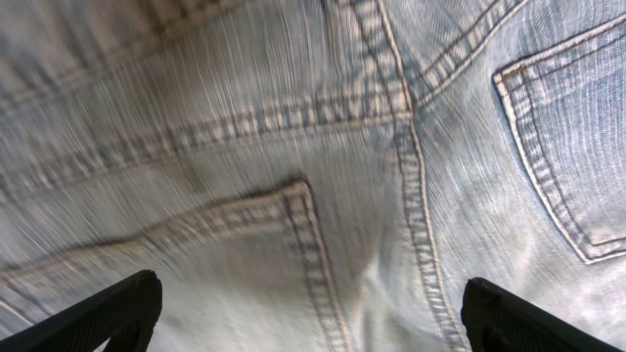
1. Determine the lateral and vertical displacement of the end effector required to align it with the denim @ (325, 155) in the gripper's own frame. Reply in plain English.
It's 0.005 m right and 0.022 m up.
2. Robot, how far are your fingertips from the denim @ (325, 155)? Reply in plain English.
The denim @ (325, 155) is 0.056 m away.
